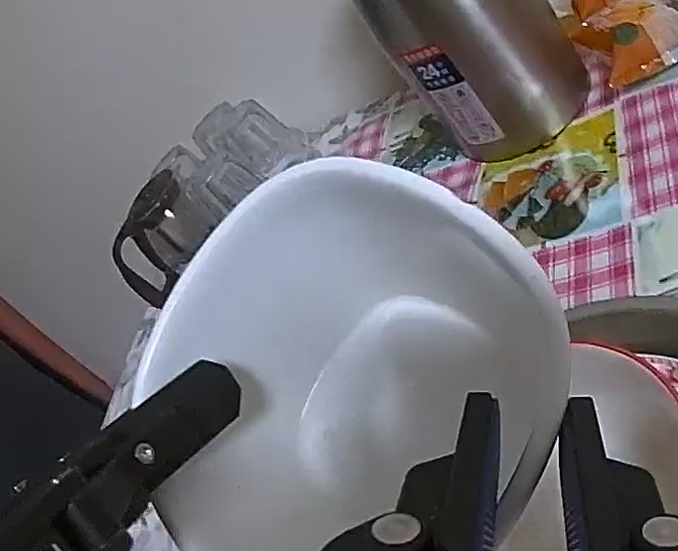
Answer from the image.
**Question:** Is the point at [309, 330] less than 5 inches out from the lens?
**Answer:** Nope.

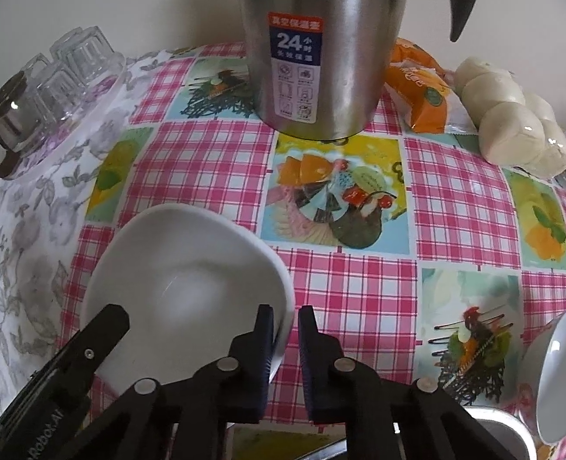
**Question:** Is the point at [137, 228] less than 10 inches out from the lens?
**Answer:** Yep.

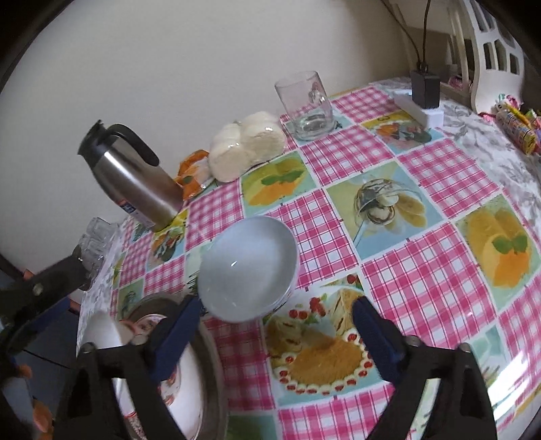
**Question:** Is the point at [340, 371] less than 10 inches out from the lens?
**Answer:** Yep.

